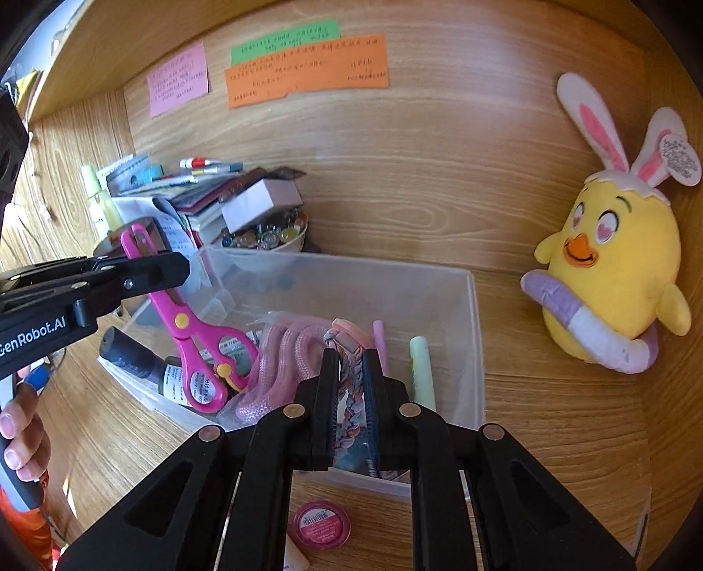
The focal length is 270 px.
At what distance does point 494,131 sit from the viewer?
215mm

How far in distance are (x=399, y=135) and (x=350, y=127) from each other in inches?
2.19

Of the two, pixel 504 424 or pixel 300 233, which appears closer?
pixel 504 424

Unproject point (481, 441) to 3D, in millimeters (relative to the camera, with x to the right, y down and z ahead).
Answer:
(38, 43, 62)

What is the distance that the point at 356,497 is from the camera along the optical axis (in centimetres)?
14.1

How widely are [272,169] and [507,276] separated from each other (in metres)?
0.334

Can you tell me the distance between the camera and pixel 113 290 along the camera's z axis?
0.087 meters

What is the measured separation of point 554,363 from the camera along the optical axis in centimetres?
19.9

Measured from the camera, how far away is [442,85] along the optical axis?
7.98 inches

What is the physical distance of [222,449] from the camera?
0.205ft

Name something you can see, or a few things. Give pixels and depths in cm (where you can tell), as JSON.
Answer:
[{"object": "wooden desk", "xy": [548, 431], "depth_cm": 15.2}, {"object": "clear plastic bin", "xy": [465, 316]}, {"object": "pink scissors", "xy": [193, 333], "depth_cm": 15.6}, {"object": "braided band", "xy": [349, 382]}]

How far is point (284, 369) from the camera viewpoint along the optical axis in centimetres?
16.7

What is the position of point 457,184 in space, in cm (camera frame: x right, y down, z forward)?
(12.3, -11.9, 26.7)

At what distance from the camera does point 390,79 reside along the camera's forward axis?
215mm

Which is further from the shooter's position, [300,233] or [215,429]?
[300,233]

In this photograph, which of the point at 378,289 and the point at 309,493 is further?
the point at 378,289

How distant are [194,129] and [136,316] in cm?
29.9
